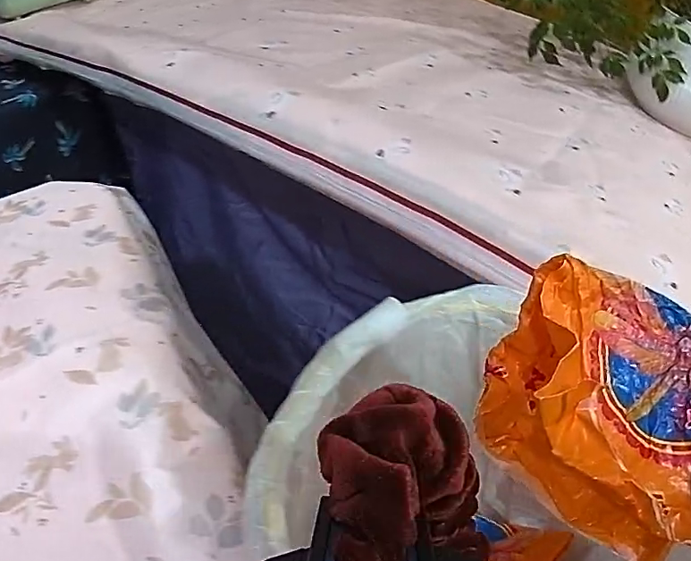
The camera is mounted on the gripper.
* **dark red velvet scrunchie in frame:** Yep
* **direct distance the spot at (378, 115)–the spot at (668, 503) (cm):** 35.3
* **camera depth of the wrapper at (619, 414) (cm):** 15.7
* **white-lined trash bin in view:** Yep
